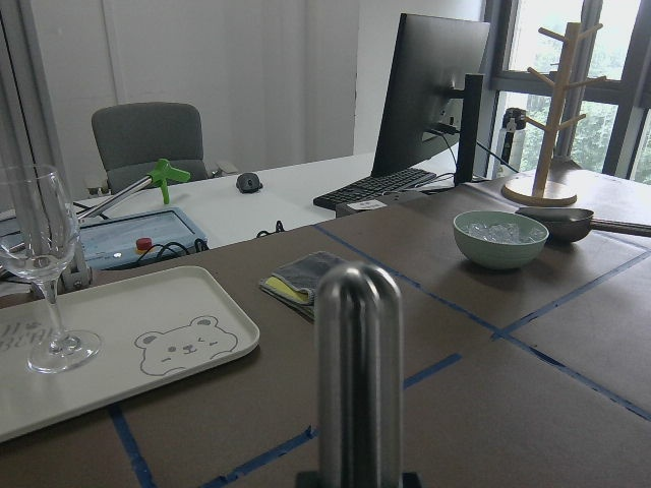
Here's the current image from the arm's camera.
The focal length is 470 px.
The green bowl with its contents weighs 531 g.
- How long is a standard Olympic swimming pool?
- 50 metres
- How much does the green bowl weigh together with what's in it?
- 531 g
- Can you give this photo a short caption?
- A brown table with a bear-patterned tray, a green bowl and a peg stand, next to a white desk with a monitor.
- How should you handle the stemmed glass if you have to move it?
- Grip it gently and keep it upright, since it could easily tip over or break.
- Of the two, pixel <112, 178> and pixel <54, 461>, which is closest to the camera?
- pixel <54, 461>
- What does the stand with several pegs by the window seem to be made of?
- It seems to be made of light-coloured wood.
